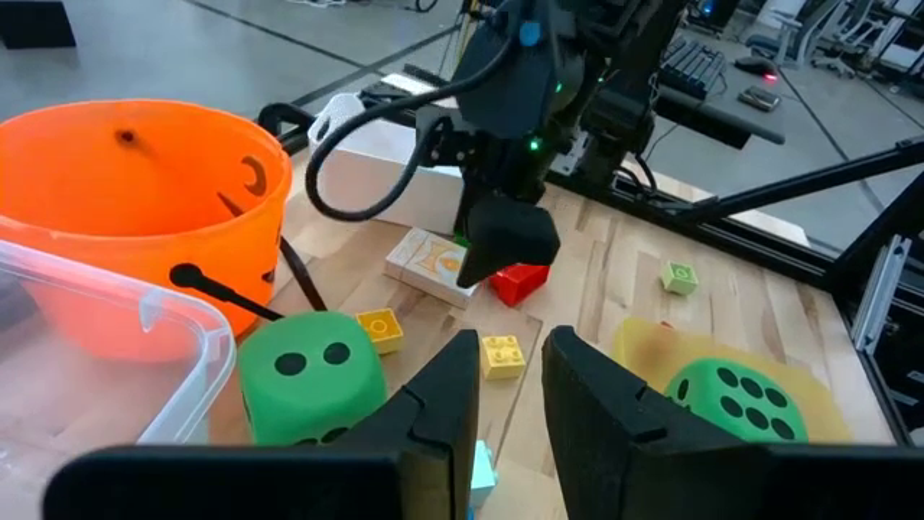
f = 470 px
Find the displacement vector from the gripper fingertips to the green die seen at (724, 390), in centimetres, with components along the camera axes, x forward, y right, z down. Answer: (23.0, 17.9, 7.3)
